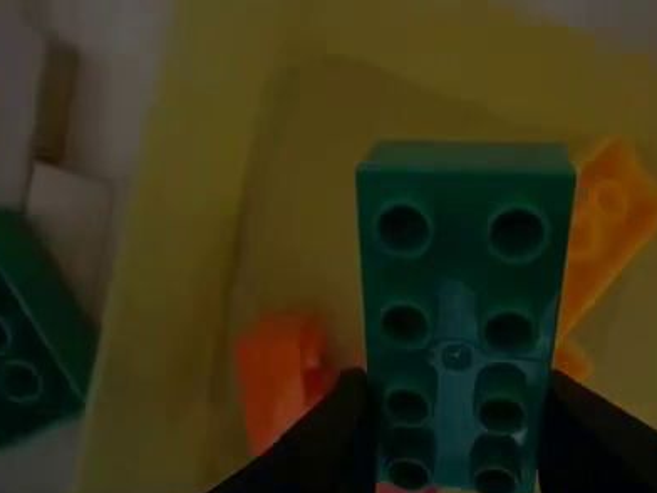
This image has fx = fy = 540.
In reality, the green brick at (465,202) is 31 millimetres wide.
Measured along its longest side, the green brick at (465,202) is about 62 millimetres.
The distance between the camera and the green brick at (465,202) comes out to 78 millimetres.
